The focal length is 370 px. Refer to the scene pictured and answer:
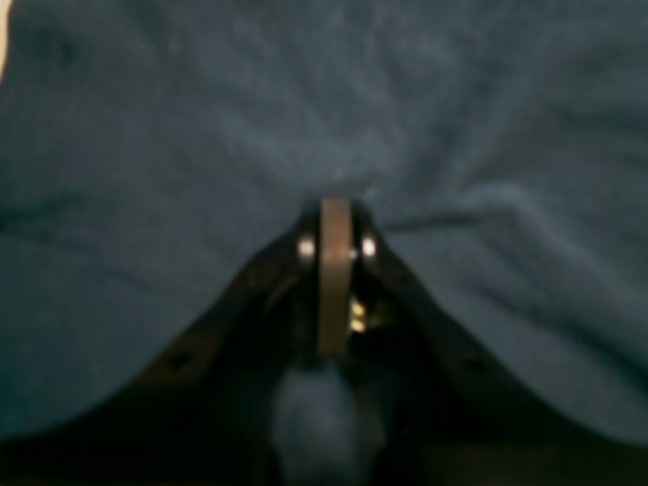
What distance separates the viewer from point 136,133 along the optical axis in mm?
129

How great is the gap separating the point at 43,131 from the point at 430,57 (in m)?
0.140

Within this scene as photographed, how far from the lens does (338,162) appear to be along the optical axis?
13.0 cm

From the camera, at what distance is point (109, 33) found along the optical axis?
0.431 ft

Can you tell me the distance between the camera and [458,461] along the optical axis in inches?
1.59

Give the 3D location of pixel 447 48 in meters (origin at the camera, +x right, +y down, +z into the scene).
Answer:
(0.045, -0.072, 0.135)

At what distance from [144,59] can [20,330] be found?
10.4cm

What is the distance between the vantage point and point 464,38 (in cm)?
13.5

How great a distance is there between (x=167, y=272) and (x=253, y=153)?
0.052m

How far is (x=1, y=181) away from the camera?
0.126m

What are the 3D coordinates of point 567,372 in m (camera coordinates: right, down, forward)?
(0.081, 0.043, 0.120)

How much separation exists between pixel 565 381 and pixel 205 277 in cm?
12.7

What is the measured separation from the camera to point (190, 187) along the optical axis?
13.1 cm

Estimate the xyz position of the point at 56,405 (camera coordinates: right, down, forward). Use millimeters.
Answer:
(-90, 55, 122)

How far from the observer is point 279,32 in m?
0.135

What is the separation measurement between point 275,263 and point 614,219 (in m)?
0.123

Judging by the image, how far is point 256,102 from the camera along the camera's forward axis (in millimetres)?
130
